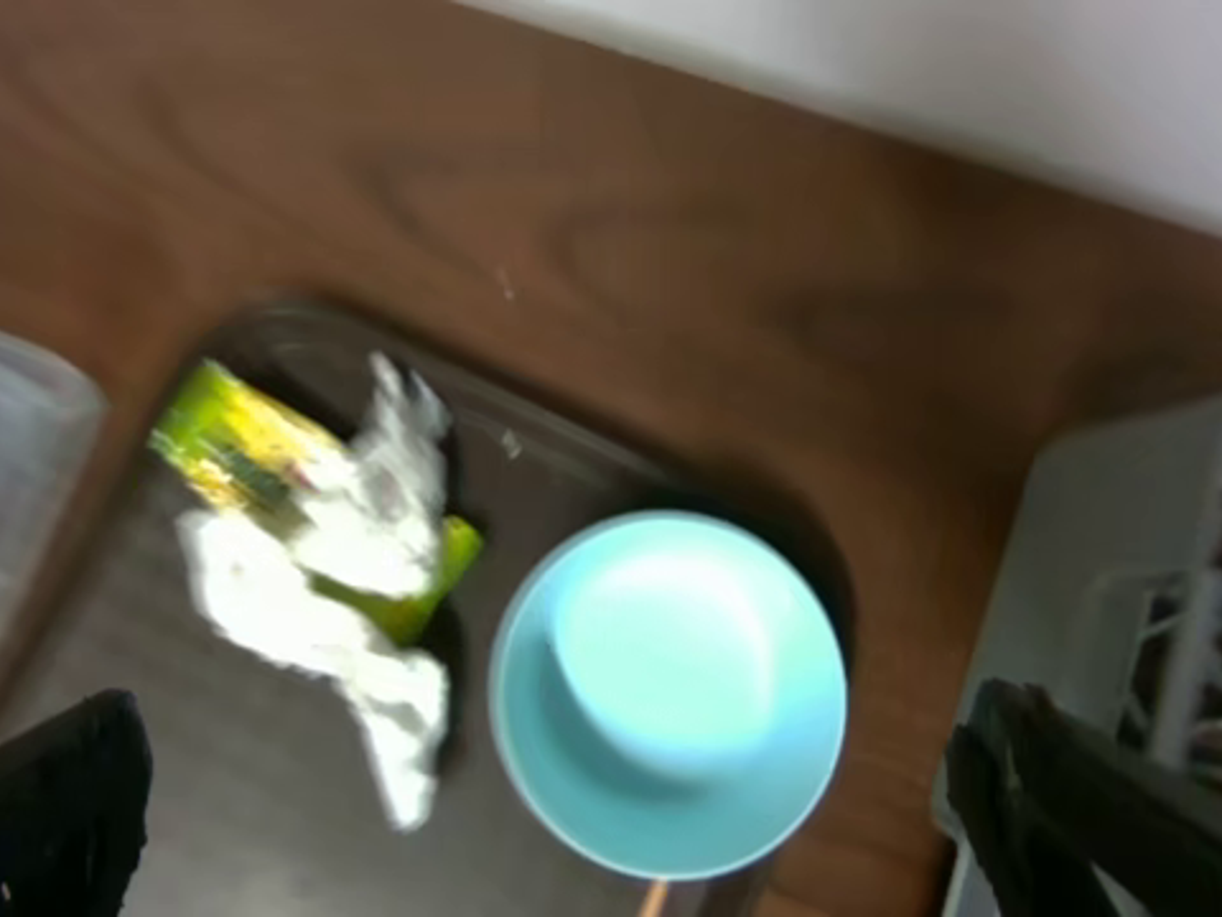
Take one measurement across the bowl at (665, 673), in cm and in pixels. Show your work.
True size ~ 12.4 cm
Edge pixels: (490, 695), (846, 695)
Apparent size = 846 - 490 = 356 px
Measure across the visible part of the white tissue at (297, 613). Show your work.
True size ~ 12.5 cm
Edge pixels: (203, 509), (432, 763)
Apparent size = sqrt((432 - 203)**2 + (763 - 509)**2) = 342 px
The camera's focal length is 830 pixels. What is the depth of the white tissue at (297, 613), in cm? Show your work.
Distance from the camera = focal length * true size / apparent size = 830 * 12.5 / 342 = 30.3 cm
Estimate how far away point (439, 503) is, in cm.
32.0
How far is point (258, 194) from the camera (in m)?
0.371
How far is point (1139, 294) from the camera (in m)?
0.357
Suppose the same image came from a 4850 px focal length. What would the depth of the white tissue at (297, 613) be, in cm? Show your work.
Distance from the camera = focal length * true size / apparent size = 4850 * 12.5 / 342 = 177.3 cm
